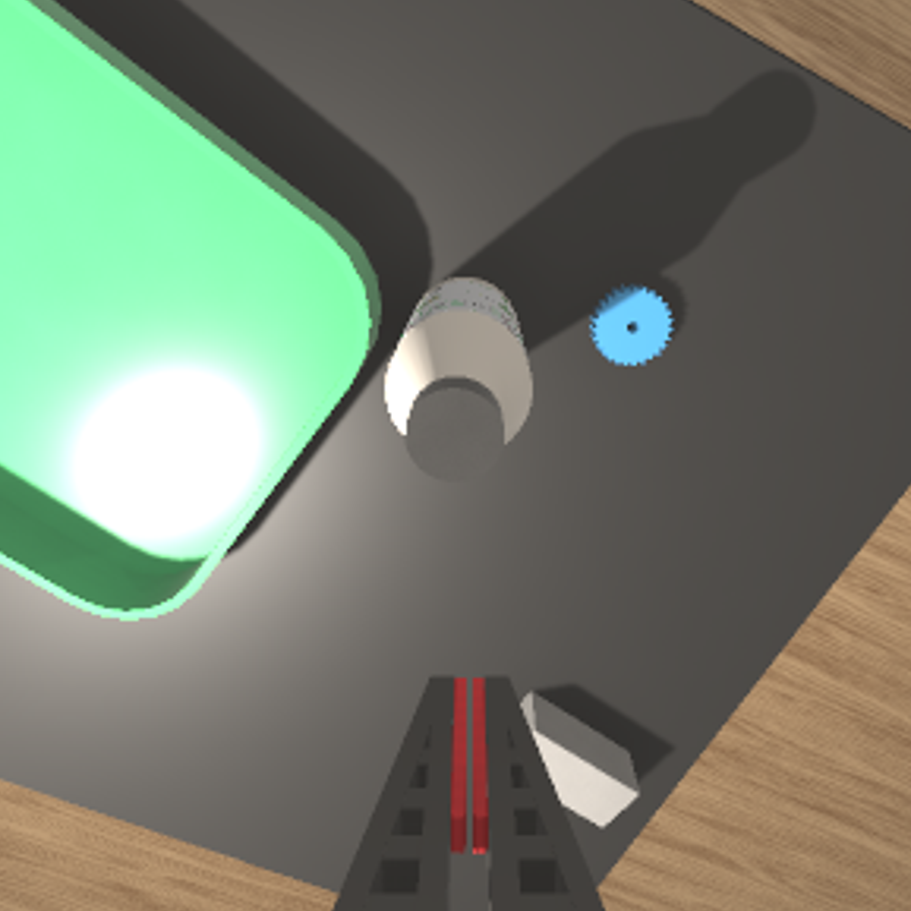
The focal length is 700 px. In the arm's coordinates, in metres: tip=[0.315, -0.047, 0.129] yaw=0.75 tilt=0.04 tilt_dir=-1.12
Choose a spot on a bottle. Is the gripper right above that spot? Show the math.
Bottle: at (455, 408)
Where the gripper would land: (474, 460)
Offset right in the image ≈ -0.006 m
Offset up in the image ≈ 0.017 m
Image right, in the arm's axes = (cos(yaw), sin(yaw)) = (cos(0.75), sin(0.75)) = (0.732, 0.682)
Image up, in the arm's axes = (-sin(yaw), cos(yaw)) = (-0.682, 0.732)
Move = offset right × image right + offset up × image up = -0.006 × (0.732, 0.682) + 0.017 × (-0.682, 0.732) = (-0.016, 0.008) m
Goal = tip + move = (0.315, -0.047) + (-0.016, 0.008) = (0.299, -0.039) m
Length of the move = √((-0.016)² + 0.008²) = 0.018 m
Lined up (within 0.02 m)? 0.018 < 0.02, so yes
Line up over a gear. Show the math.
Gear: at (622, 316)
Where the gripper would land: (474, 460)
Offset right in the image ≈ 0.070 m
Offset up in the image ≈ 0.018 m
Image right, in the arm's axes = (cos(yaw), sin(yaw)) = (cos(0.75), sin(0.75)) = (0.732, 0.682)
Image up, in the arm's axes = (-sin(yaw), cos(yaw)) = (-0.682, 0.732)
Move = offset right × image right + offset up × image up = 0.070 × (0.732, 0.682) + 0.018 × (-0.682, 0.732) = (0.039, 0.061) m
Goal = tip + move = (0.315, -0.047) + (0.039, 0.061) = (0.354, 0.014) m
Length of the move = √(0.039² + 0.061²) = 0.072 m
Lined up to begin with (within 0.02 m)? 0.072 ≥ 0.02, so no
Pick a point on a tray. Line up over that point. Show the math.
Tray: at (7, 269)
Where the gripper would land: (474, 460)
Offset right in the image ≈ -0.229 m
Offset up in the image ≈ 0.037 m
Image right, in the arm's axes = (cos(yaw), sin(yaw)) = (cos(0.75), sin(0.75)) = (0.732, 0.682)
Image up, in the arm's axes = (-sin(yaw), cos(yaw)) = (-0.682, 0.732)
Move = offset right × image right + offset up × image up = -0.229 × (0.732, 0.682) + 0.037 × (-0.682, 0.732) = (-0.193, -0.129) m
Goal = tip + move = (0.315, -0.047) + (-0.193, -0.129) = (0.122, -0.176) m
Length of the move = √((-0.193)² + (-0.129)²) = 0.232 m
Lined up to begin with (within 0.02 m)? 0.232 ≥ 0.02, so no
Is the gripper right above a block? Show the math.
Block: at (581, 761)
Where the gripper would land: (474, 460)
Offset right in the image ≈ 0.062 m
Offset up in the image ≈ -0.238 m
Image right, in the arm's axes = (cos(yaw), sin(yaw)) = (cos(0.75), sin(0.75)) = (0.732, 0.682)
Image up, in the arm's axes = (-sin(yaw), cos(yaw)) = (-0.682, 0.732)
Move = offset right × image right + offset up × image up = 0.062 × (0.732, 0.682) + (-0.238) × (-0.682, 0.732) = (0.208, -0.132) m
Goal = tip + move = (0.315, -0.047) + (0.208, -0.132) = (0.523, -0.179) m
Length of the move = √(0.208² + (-0.132)²) = 0.246 m
Lined up (within 0.02 m)? 0.246 ≥ 0.02, so no
